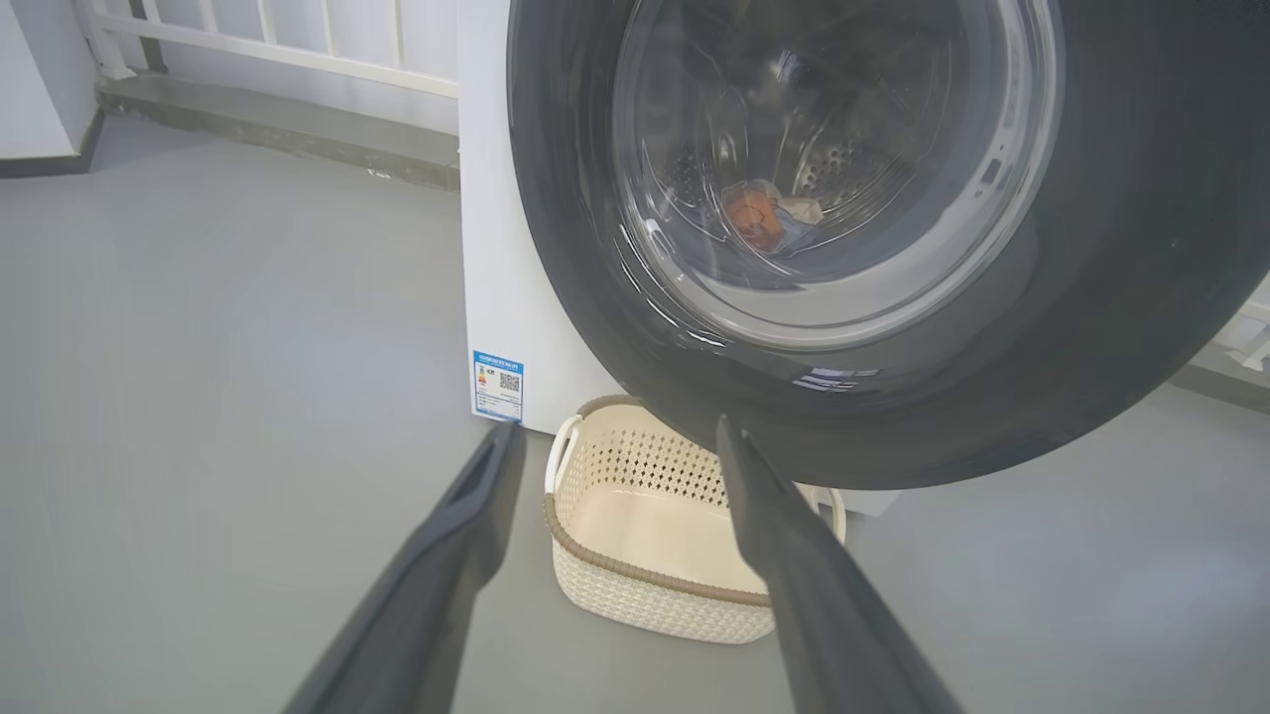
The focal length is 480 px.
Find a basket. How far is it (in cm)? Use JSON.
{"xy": [659, 593], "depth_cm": 40.2}
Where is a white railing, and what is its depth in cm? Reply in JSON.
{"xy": [315, 60], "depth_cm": 109.1}
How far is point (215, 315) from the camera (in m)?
0.70
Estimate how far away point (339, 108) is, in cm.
122.0
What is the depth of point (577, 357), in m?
0.55
